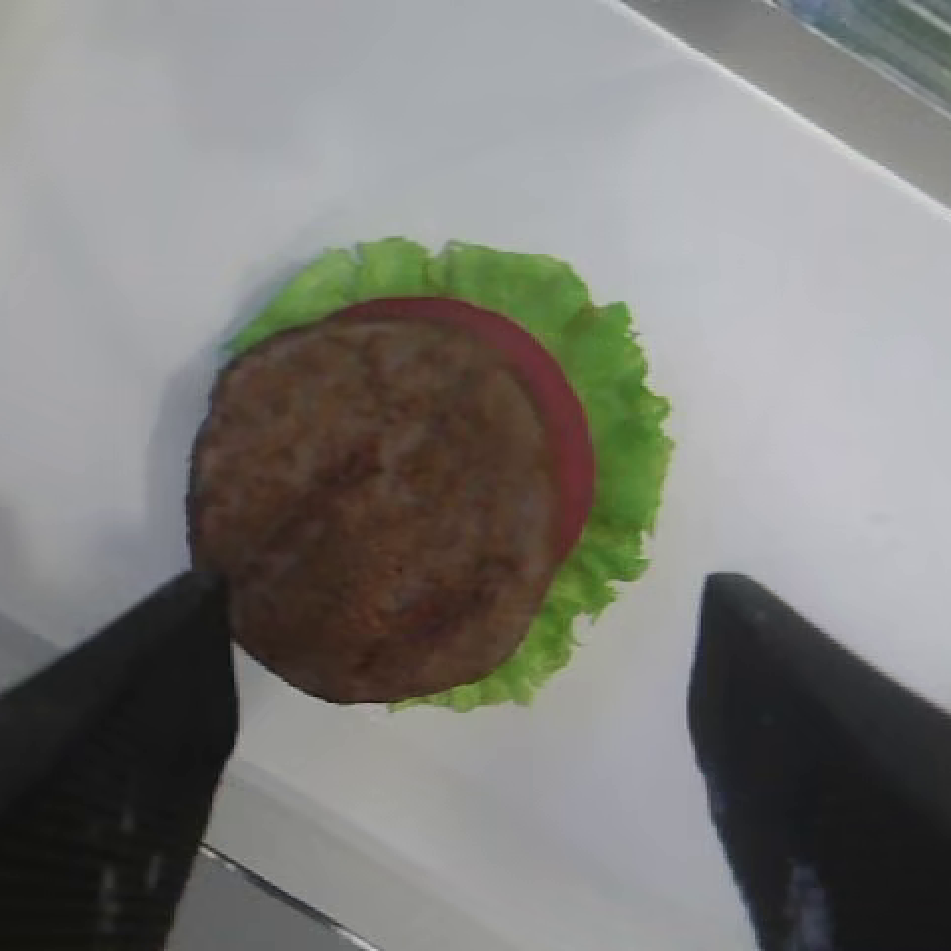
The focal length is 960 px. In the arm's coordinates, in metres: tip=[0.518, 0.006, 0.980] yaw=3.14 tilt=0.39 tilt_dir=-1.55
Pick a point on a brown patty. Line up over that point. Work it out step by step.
Brown patty: at (375, 494)
Where the gripper would land: (468, 560)
Gap right in the image ~ -0.022 m
Gap up in the image ~ 0.015 m
Image right, in the arm's axes = (cos(yaw), sin(yaw)) = (cos(3.14), sin(3.14)) = (-1.000, 0.002)
Image up, in the arm's axes = (-sin(yaw), cos(yaw)) = (-0.002, -1.000)
Move = gap right * image right + gap up * image up = -0.022 * (-1.000, 0.002) + 0.015 * (-0.002, -1.000) = (0.022, -0.015) m
Target = tip + move = (0.518, 0.006) + (0.022, -0.015) = (0.540, -0.009) m
Length of the move = sqrt(0.022**2 + (-0.015)**2) = 0.027 m
Lined up before the move (within 0.02 m)? 0.027 >= 0.02, so no
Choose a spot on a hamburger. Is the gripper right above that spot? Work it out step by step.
Hamburger: at (432, 446)
Where the gripper would land: (468, 560)
Gap right in the image ~ -0.009 m
Gap up in the image ~ 0.027 m
Image right, in the arm's axes = (cos(yaw), sin(yaw)) = (cos(3.14), sin(3.14)) = (-1.000, 0.002)
Image up, in the arm's axes = (-sin(yaw), cos(yaw)) = (-0.002, -1.000)
Move = gap right * image right + gap up * image up = -0.009 * (-1.000, 0.002) + 0.027 * (-0.002, -1.000) = (0.009, -0.027) m
Target = tip + move = (0.518, 0.006) + (0.009, -0.027) = (0.527, -0.021) m
Length of the move = sqrt(0.009**2 + (-0.027)**2) = 0.028 m
Lined up (within 0.02 m)? 0.028 >= 0.02, so no
